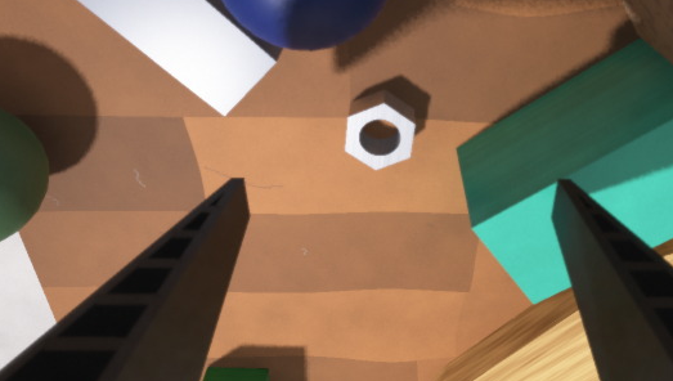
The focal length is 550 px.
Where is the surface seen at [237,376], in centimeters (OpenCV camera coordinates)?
(-5.2, 9.9, 31.0)

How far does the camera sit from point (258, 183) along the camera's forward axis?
245mm

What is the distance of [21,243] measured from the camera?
0.280 meters

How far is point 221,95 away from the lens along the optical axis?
0.652 feet

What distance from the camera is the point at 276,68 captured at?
0.702 ft

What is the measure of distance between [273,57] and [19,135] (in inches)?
3.93

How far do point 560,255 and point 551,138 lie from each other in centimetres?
4.1

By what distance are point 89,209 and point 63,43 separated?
0.078m

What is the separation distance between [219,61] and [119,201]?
0.099 metres

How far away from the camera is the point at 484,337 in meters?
0.289

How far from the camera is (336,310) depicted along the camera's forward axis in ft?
0.938

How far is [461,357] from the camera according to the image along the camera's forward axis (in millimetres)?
296

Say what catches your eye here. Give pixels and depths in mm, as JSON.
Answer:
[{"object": "block", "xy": [637, 156], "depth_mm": 161}, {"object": "nut", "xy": [380, 147], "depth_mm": 222}]

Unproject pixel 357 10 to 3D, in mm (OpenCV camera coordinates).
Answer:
(6, -50, 151)

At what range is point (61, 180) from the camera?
0.831 feet
